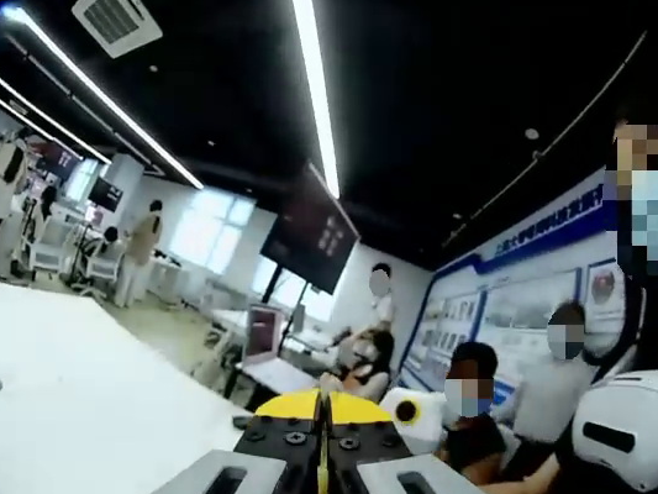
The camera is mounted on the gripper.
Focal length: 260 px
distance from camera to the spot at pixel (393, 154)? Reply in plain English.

Looking through the camera, the spot at pixel (393, 154) is about 2.65 metres away.

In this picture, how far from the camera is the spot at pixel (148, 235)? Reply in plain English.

Measured from the camera, the spot at pixel (148, 235) is 2.88 metres away.

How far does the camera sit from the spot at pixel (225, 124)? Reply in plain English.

Judging by eye, the spot at pixel (225, 124) is 3.02 metres from the camera.

